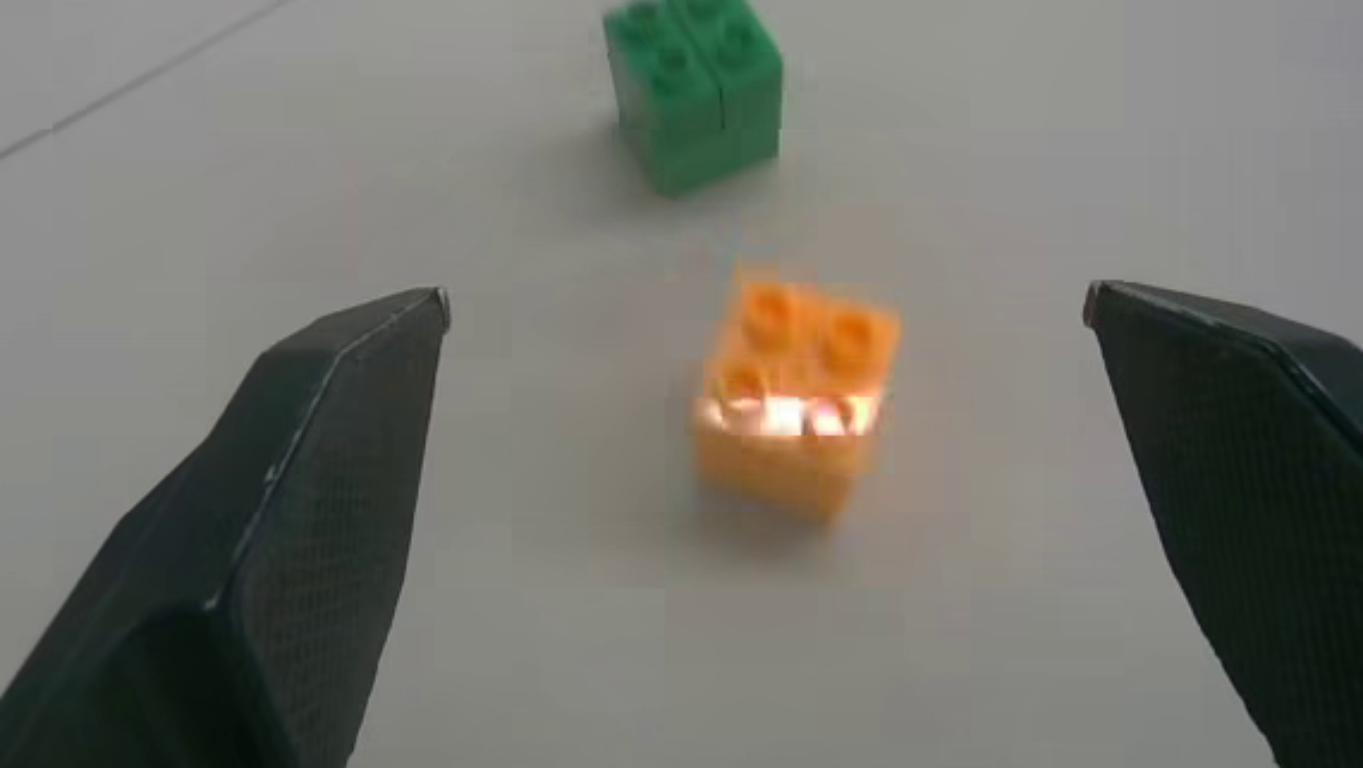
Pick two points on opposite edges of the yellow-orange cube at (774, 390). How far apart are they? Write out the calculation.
Real size ≈ 3.3 cm
Endpoints: (707, 370), (876, 422)
Size in the image = √((876 - 707)² + (422 - 370)²) = 177 px
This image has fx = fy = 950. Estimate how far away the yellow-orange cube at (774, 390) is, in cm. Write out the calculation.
Distance = focal length · real size / size in the image = 950 · 3.3 / 177 = 17.7 cm
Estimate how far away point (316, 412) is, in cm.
6.8
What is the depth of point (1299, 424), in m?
0.068
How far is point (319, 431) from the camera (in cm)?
6.7
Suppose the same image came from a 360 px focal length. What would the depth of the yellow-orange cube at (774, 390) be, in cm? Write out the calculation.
Distance = focal length · real size / size in the image = 360 · 3.3 / 177 = 6.7 cm
